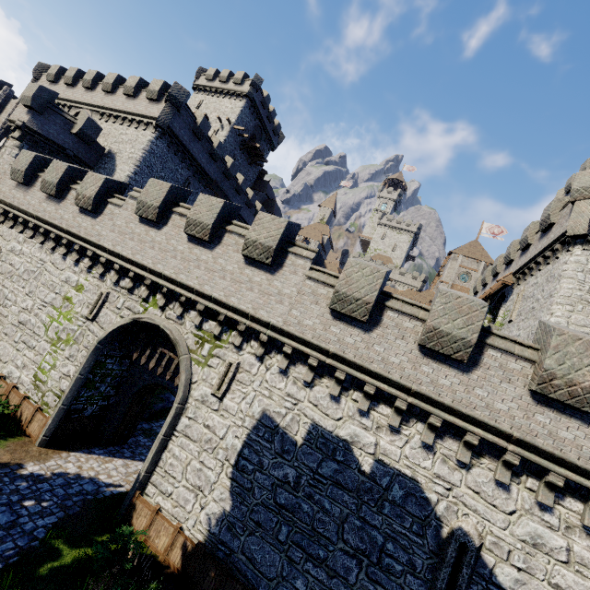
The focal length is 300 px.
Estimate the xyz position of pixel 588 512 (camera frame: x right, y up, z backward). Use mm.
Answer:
(7368, -5448, -7402)

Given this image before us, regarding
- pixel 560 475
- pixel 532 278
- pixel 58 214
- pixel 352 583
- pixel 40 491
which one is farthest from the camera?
pixel 532 278

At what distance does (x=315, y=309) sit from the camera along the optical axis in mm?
10305

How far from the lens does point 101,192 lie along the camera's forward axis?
1443 centimetres

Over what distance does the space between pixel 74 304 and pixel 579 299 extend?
25060 millimetres

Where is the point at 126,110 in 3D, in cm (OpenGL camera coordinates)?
(-1505, 1654, -2639)

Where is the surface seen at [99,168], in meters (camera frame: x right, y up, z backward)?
(-17.08, 11.05, -25.72)

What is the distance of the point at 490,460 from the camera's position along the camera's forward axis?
8289 mm

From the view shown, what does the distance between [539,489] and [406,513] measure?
11.5ft

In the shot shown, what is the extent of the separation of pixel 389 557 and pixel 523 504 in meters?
3.88

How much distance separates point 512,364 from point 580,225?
13033mm

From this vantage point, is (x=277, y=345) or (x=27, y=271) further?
(x=27, y=271)

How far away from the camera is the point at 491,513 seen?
314 inches

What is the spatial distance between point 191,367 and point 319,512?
6.56m

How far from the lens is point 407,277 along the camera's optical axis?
232 ft

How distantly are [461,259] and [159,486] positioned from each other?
170ft

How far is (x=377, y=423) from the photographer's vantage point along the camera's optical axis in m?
9.27

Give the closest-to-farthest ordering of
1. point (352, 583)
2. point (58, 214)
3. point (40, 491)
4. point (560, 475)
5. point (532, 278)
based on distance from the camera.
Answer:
1. point (560, 475)
2. point (352, 583)
3. point (40, 491)
4. point (58, 214)
5. point (532, 278)

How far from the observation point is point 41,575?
25.1ft

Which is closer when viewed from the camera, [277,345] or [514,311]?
[277,345]

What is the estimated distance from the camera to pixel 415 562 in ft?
26.6

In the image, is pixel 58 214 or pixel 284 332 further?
pixel 58 214

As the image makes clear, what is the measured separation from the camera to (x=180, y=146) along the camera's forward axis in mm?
27172
